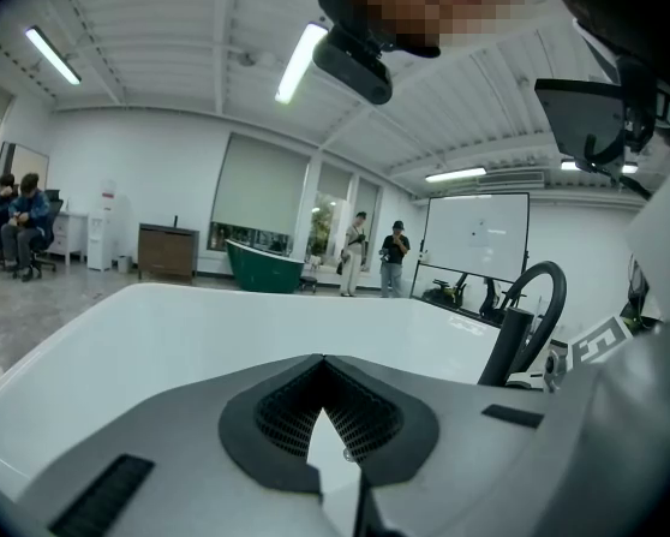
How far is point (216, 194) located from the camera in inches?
99.89

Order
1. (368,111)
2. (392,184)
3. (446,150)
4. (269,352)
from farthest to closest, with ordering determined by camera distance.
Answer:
1. (392,184)
2. (446,150)
3. (368,111)
4. (269,352)

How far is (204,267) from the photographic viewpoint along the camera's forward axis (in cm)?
261.1

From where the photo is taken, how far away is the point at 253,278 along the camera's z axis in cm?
239.7

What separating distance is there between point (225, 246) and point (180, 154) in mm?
1757

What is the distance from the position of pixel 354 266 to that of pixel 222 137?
3.23 meters

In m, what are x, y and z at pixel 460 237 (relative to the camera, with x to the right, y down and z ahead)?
(1.414, -0.346, 1.831)

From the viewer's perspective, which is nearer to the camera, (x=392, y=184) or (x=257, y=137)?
(x=257, y=137)

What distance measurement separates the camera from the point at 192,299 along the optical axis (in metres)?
0.50

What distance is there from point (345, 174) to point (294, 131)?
1.39 m

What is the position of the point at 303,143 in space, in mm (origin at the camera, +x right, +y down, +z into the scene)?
(-574, -2397, 3024)

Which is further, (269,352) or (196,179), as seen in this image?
(196,179)

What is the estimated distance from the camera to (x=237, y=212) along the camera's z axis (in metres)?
2.79

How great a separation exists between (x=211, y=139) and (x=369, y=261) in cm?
404.8

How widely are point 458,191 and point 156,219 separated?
6.08m

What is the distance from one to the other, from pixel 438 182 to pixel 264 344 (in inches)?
191.91

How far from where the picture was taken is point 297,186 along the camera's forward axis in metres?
3.23

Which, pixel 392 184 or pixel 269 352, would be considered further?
pixel 392 184

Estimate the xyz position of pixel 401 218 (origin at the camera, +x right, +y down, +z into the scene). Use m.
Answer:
(1.785, -1.337, 4.636)

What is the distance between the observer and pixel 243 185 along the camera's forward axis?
2.73 m

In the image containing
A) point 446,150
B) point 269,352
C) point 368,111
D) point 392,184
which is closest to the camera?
point 269,352

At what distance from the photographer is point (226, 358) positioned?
1.726ft

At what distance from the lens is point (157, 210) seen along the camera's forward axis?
6.651ft
